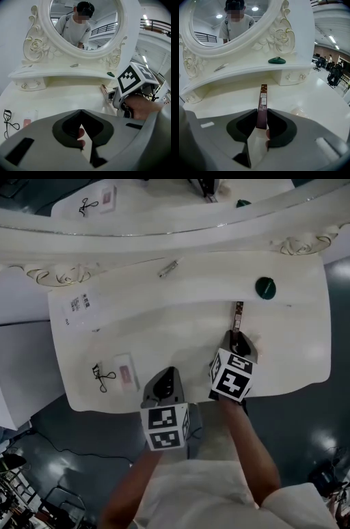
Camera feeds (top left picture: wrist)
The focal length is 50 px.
How far back from the lens is the spot at 78,109?
[A] 177 millimeters
[B] 255 millimeters
A

What's the depth to the spot at 37,99?
[A] 241 millimeters
[B] 147 millimeters
[C] 396 millimeters
[D] 89 millimeters
B

Determine the additional camera distance of the spot at 99,100 over the spot at 110,96.
[A] 17 millimeters
[B] 65 millimeters
[C] 42 millimeters
[D] 27 millimeters
B

